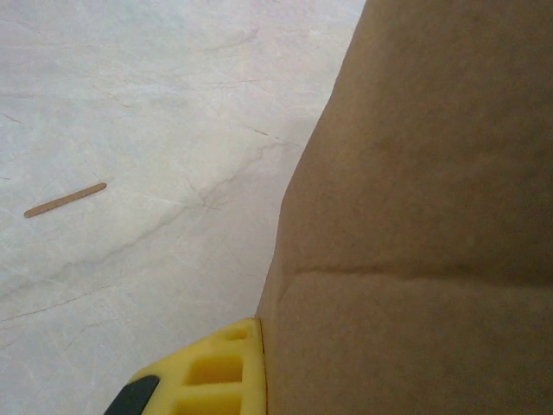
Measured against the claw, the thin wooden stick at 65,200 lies left.
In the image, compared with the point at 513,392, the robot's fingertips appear higher.
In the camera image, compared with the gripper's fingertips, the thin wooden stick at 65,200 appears higher.
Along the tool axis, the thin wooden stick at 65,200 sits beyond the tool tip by 9 cm.
